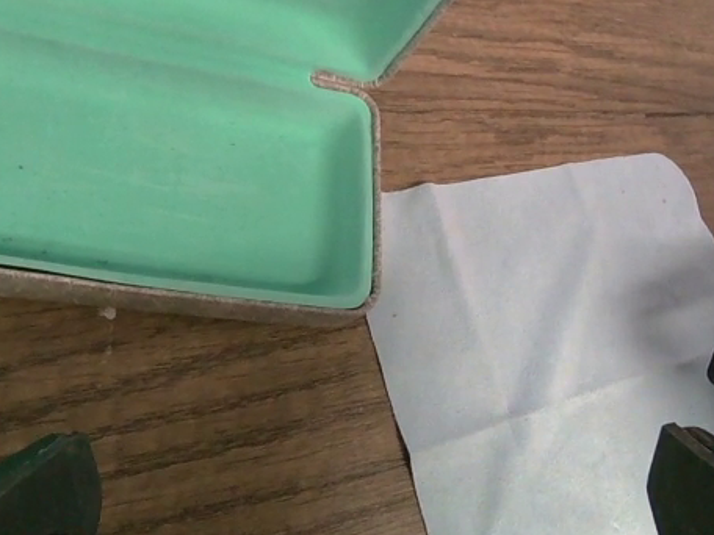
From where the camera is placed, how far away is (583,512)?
0.559 ft

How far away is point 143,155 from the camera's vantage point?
6.34 inches

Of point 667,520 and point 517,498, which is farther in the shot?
point 517,498

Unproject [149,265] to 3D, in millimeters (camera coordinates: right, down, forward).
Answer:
(-51, -1, 152)

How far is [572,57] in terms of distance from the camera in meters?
0.23

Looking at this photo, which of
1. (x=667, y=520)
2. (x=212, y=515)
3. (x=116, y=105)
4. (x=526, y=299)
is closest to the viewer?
(x=667, y=520)

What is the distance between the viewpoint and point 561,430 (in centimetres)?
17.7

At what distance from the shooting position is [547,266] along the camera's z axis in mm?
194

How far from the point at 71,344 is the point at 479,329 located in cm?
10.8

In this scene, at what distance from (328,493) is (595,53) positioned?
19.0cm

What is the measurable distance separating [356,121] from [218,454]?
94 mm

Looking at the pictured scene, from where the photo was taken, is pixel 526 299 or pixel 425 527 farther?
pixel 526 299

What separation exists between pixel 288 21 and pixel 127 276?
0.07 meters

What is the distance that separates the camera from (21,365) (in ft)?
0.45

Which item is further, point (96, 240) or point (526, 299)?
point (526, 299)

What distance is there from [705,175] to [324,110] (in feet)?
0.51

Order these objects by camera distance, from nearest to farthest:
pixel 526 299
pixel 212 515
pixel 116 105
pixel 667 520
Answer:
pixel 667 520, pixel 212 515, pixel 116 105, pixel 526 299

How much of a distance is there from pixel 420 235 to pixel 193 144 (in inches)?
2.73

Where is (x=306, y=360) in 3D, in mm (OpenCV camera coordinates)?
(-13, 24, 159)

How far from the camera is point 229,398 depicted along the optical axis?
0.15 meters

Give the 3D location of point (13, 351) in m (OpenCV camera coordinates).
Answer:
(-0.077, 0.019, 0.139)

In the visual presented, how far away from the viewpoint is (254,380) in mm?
154

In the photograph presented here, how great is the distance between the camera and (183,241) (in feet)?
0.52
